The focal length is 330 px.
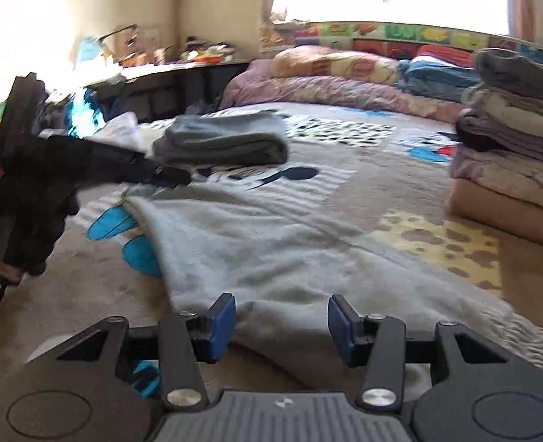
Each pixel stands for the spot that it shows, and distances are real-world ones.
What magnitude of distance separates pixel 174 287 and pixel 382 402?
8.55 inches

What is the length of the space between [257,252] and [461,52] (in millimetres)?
1522

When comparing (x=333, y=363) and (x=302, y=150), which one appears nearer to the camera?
(x=333, y=363)

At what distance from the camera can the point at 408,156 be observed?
1.928ft

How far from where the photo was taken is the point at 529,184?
305mm

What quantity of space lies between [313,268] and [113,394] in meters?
0.225

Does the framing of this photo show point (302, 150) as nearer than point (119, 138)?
No

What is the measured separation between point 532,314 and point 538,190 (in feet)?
0.575

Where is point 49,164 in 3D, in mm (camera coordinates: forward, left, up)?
(193, 156, 40)

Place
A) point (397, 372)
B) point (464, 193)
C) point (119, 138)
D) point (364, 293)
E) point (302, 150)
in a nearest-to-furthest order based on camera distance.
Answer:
point (397, 372)
point (364, 293)
point (464, 193)
point (119, 138)
point (302, 150)

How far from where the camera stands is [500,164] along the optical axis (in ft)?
1.081

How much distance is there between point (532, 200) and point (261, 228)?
1.061ft

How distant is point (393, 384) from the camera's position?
0.194 ft

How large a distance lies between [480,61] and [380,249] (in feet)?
0.892

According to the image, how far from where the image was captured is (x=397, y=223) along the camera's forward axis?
36.0cm

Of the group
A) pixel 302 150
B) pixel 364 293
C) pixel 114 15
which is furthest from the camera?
pixel 114 15

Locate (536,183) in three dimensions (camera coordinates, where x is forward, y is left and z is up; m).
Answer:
(0.299, -0.313, 0.045)

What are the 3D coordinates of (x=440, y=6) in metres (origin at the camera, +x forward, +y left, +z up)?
(1.313, -0.879, 1.133)

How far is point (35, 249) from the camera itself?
0.198m

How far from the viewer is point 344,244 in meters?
0.293

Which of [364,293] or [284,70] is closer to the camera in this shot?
[364,293]

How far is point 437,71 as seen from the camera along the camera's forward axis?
1033 millimetres

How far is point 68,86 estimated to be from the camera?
4.114 ft
